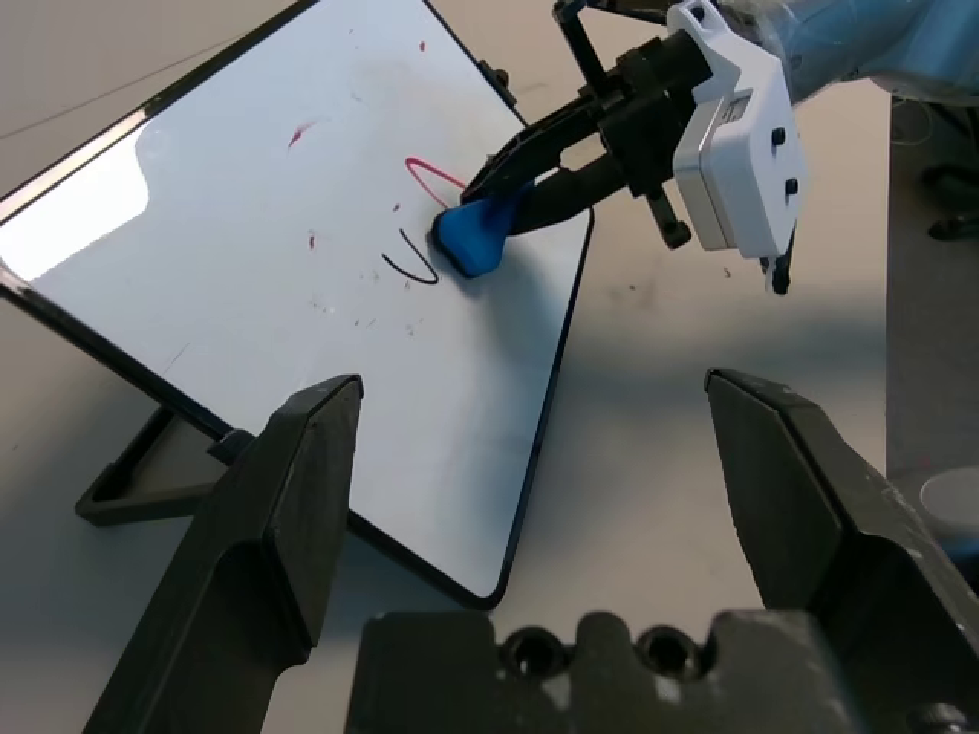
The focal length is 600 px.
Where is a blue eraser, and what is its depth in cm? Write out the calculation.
Position in the image: (473, 239)
Endpoints: (478, 201), (498, 264)
Size in pixels = √((498 - 478)² + (264 - 201)²) = 66 px
Physical size ≈ 3.0 cm
Depth = focal length × physical size / size in pixels = 600 × 3.0 / 66 = 27.3 cm
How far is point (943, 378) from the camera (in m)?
1.541
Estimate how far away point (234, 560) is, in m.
0.078
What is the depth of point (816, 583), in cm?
8.0
